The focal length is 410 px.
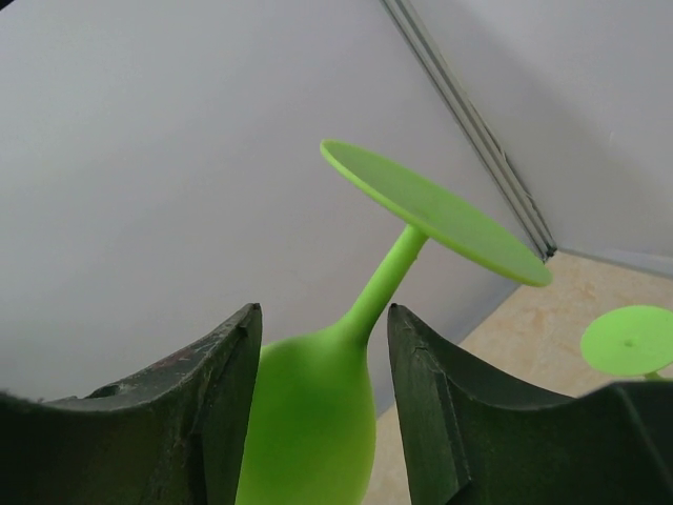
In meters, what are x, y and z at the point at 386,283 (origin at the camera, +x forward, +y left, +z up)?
(0.128, -0.015, -0.009)

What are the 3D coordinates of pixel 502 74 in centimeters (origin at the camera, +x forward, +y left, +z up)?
(67.4, -27.3, 30.0)

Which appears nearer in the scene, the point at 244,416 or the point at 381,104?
the point at 244,416

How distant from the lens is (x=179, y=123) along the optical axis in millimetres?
688

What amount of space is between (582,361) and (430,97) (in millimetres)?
532

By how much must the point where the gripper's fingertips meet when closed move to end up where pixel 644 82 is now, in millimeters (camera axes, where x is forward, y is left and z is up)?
(344, -376, 230)

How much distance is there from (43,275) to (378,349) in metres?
0.628

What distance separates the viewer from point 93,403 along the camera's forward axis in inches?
2.44

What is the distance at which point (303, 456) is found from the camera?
119 millimetres

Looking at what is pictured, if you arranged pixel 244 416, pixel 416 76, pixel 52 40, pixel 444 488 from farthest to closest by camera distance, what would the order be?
1. pixel 416 76
2. pixel 52 40
3. pixel 244 416
4. pixel 444 488

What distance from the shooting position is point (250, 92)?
707mm

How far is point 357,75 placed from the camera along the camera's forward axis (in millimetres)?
746

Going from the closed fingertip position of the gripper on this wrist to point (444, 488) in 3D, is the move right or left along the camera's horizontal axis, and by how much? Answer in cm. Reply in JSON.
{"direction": "right", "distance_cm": 2.4}

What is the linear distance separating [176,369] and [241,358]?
0.025 meters

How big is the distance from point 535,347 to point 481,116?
1.459ft

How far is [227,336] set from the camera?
0.108 metres

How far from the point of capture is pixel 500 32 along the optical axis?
24.01 inches

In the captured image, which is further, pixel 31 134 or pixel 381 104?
pixel 381 104

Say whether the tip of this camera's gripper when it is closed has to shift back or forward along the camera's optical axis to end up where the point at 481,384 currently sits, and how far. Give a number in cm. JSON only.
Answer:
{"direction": "back", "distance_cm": 7.2}

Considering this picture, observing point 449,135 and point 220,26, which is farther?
point 449,135

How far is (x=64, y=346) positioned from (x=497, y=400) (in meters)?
0.831

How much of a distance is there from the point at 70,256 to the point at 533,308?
0.834 metres

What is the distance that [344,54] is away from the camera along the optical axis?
0.734m

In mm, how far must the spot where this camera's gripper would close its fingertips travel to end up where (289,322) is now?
674

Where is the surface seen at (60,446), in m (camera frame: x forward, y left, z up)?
(0.042, 0.029, -0.020)

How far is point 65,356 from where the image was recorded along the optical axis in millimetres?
717

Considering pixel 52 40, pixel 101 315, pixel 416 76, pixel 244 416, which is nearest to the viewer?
pixel 244 416
